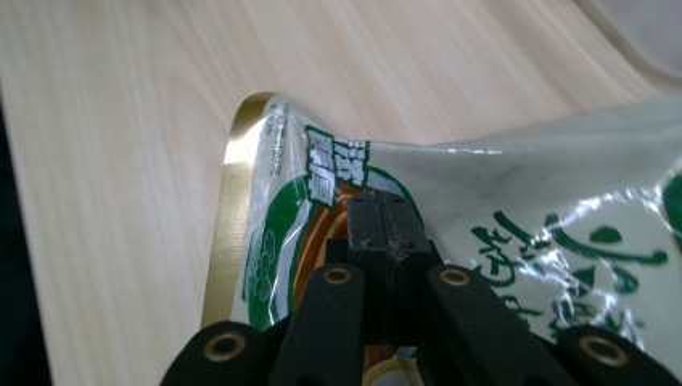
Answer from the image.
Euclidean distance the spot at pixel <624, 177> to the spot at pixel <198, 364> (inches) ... 4
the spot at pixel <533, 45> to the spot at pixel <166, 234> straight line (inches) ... 6
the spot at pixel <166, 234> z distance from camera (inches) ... 5
